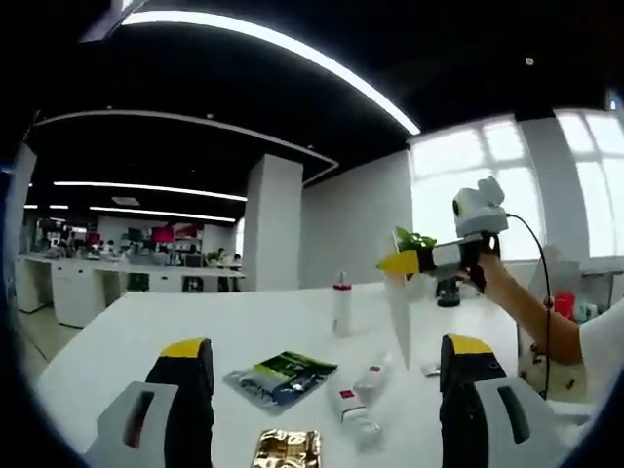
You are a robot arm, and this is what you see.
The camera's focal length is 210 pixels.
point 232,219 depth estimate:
5334 millimetres
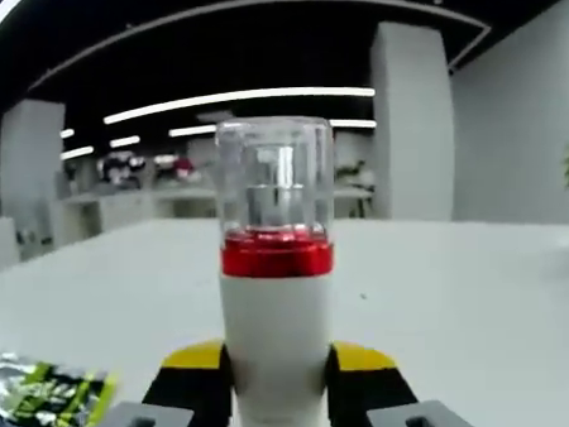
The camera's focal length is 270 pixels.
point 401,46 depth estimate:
2153 millimetres
